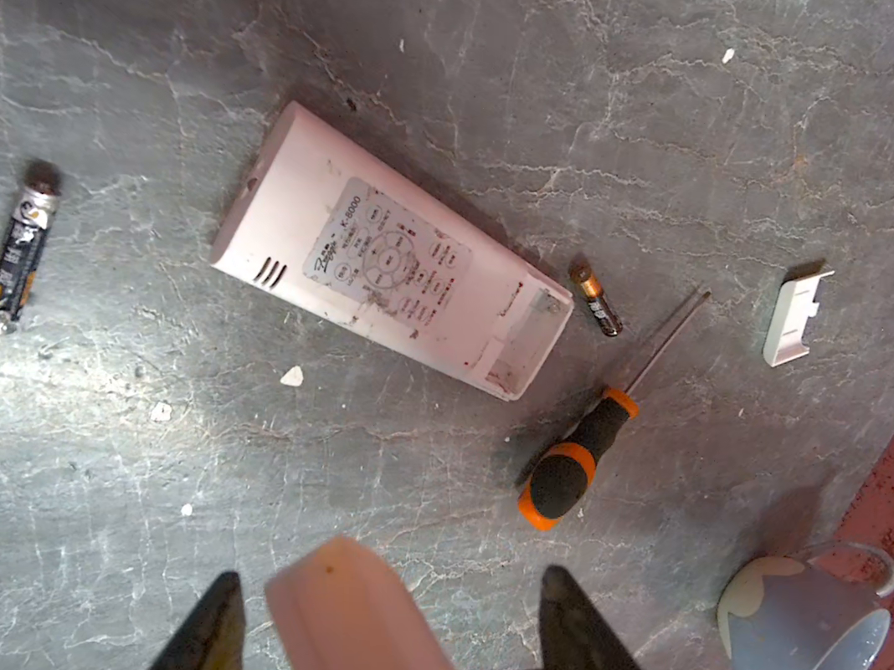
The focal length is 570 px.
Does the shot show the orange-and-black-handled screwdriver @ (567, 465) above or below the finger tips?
above
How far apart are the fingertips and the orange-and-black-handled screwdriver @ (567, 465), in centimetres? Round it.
22 centimetres
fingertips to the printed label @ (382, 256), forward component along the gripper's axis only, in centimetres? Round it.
12 centimetres
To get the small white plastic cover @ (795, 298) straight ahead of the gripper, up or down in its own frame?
down
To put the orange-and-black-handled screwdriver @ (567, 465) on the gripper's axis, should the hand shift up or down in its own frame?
down
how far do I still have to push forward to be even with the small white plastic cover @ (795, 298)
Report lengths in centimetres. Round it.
25 centimetres
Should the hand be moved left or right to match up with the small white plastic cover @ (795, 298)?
right
